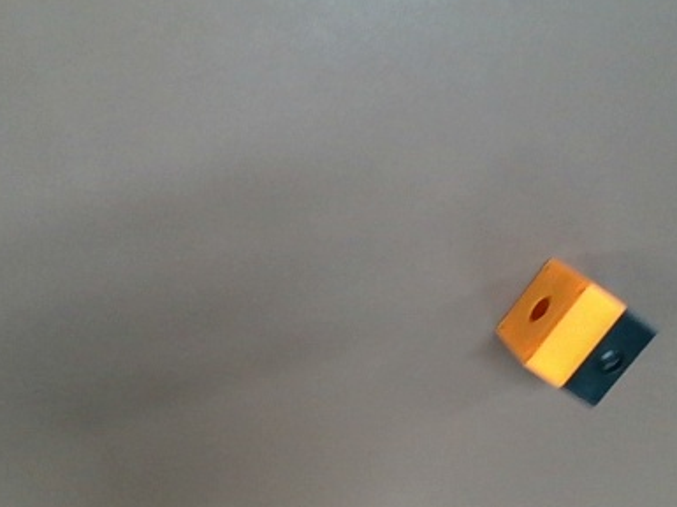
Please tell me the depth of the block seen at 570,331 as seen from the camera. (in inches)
18in or so.
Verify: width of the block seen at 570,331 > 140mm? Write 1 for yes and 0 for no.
0
